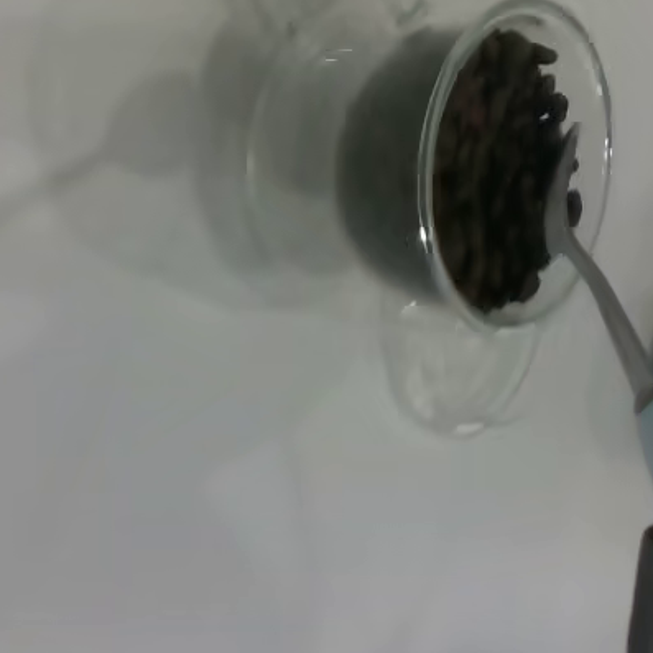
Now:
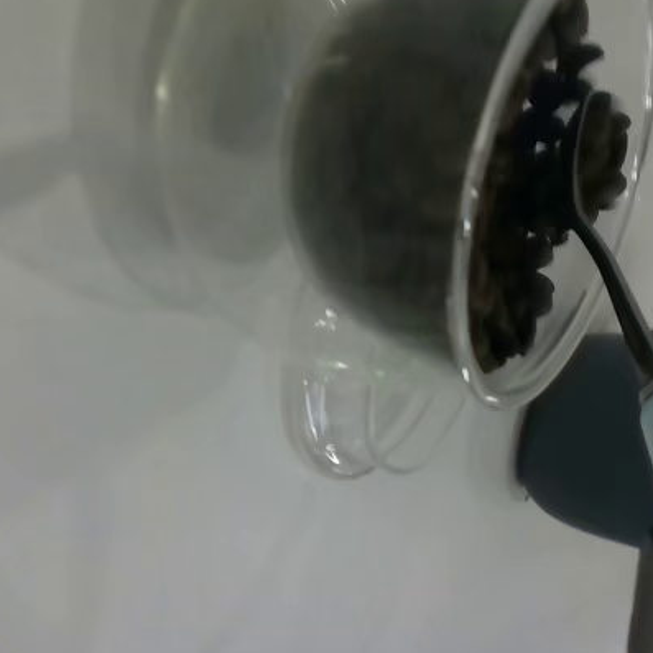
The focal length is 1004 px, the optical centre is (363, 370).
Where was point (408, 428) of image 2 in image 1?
[518, 396]
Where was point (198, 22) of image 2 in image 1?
[262, 109]
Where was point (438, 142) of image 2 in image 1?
[393, 157]
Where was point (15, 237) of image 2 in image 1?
[158, 272]
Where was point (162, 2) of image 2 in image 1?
[233, 102]
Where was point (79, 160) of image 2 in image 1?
[193, 216]
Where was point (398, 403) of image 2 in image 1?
[503, 375]
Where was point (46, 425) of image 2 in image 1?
[200, 398]
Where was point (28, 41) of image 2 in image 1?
[147, 146]
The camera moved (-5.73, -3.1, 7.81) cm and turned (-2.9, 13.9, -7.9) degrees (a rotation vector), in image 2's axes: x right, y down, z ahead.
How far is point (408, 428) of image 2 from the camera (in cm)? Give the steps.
In image 1: (518, 396)
Lens distortion: small
With the camera's turn undone = (518, 396) rotated by (2.9, -13.9, 7.9) degrees = (272, 349)
Parallax in x = 272 - 408 = -136 px
Pixels from centre = 272 - 363 = -91 px
Depth = (focal length · move right - pixels from centre · move ahead) / parallax = (1004 · (-5.73) - (-91) · 7.81) / (-136) = (-5752.92 - (-710.71)) / (-136) = -5042.21 / (-136) = 37.1 cm
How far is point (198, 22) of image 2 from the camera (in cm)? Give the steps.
In image 1: (262, 109)
Lens distortion: small
With the camera's turn undone = (262, 109) rotated by (2.9, -13.9, 7.9) degrees = (46, 9)
Parallax in x = 46 - 198 = -152 px
Pixels from centre = 46 - 363 = -317 px
Depth = (focal length · move right - pixels from centre · move ahead) / parallax = (1004 · (-5.73) - (-317) · 7.81) / (-152) = (-5752.92 - (-2475.77)) / (-152) = -3277.15 / (-152) = 21.6 cm
